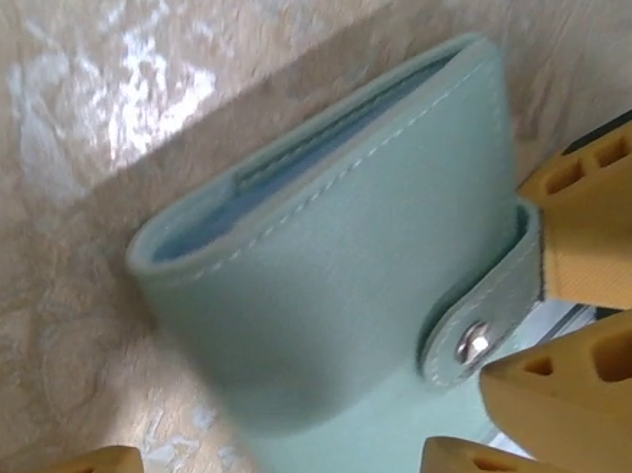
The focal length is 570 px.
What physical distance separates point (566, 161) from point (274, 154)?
8.0 cm

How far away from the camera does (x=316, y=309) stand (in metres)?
0.089

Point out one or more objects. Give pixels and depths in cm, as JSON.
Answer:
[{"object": "grey-green booklet", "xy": [321, 335], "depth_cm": 9.2}]

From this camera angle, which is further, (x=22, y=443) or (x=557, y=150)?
(x=557, y=150)

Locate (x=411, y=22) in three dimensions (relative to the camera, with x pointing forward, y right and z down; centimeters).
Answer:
(10.6, 1.7, -3.9)

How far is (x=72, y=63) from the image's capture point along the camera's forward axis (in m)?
0.071

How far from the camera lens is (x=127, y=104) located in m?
0.078

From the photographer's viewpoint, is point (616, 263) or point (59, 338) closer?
point (59, 338)

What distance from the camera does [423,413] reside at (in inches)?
4.73

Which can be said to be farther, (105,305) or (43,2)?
(105,305)

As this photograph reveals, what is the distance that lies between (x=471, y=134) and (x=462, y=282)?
29mm

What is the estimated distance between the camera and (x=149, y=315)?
0.093 meters

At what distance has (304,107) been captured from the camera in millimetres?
98

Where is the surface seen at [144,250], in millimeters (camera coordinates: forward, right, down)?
(81, -25, 2)

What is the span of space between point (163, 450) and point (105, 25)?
0.076m

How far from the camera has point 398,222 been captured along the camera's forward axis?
95 millimetres

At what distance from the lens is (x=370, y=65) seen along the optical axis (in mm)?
104
